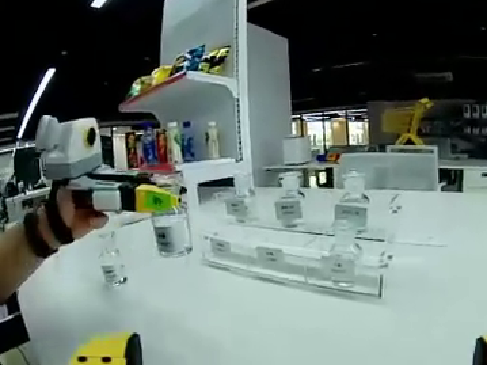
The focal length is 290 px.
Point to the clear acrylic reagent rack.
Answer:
(269,258)

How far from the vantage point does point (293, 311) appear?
1.091 feet

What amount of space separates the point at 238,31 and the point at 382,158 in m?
0.92

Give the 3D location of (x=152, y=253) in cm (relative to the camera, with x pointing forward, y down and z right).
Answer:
(62.0, 15.5, -21.3)

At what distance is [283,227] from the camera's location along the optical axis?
1.512 ft

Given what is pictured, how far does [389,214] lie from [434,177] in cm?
86.6

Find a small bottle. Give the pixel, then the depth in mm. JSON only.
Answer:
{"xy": [113, 262], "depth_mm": 451}

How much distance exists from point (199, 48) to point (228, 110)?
0.34m

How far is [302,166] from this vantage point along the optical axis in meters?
2.83

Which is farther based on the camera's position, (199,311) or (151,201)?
(199,311)

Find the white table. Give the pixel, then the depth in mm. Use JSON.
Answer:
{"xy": [432, 312], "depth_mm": 260}

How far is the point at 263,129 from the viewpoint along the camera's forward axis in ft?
11.48

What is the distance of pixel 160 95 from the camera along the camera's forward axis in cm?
133.8

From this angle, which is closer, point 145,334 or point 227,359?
point 227,359

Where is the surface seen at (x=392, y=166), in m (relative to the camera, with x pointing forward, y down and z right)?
(1.116, -0.079, 0.638)

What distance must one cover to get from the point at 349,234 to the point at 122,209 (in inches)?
11.64

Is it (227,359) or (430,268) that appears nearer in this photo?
(227,359)

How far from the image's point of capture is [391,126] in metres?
2.47

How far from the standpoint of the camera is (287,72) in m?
3.90

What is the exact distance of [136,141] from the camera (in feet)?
5.00
